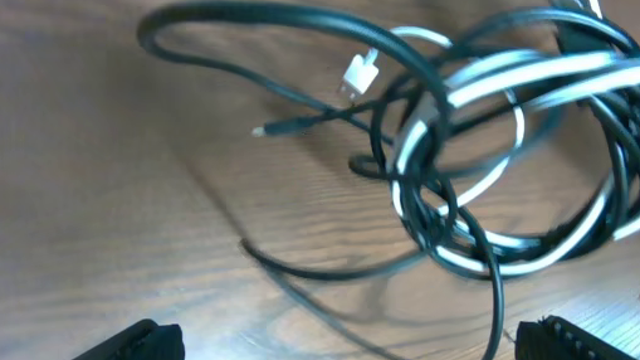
The surface at (x=152, y=108) or the surface at (x=619, y=88): which one is farther away from the camera?
Answer: The surface at (x=152, y=108)
Find the distance between the surface at (x=260, y=73) and the surface at (x=216, y=234). I need it in centimeters.
Answer: 13.1 centimetres
camera to the surface at (x=260, y=73) distance pls
I need it in centimeters.
Answer: 33.1 centimetres
Along the viewing direction, how far away is the surface at (x=20, y=13) (centimeters)?
Answer: 27.5 centimetres
What's the range from the camera to the surface at (x=237, y=117) (centimeters)?
Answer: 31.5 centimetres
What's the distance from my viewpoint to the surface at (x=216, y=234) (centimeters)?
Answer: 29.1 centimetres
Check whether the distance from the camera to the surface at (x=29, y=254) is below 10 centimetres.
Answer: Nope
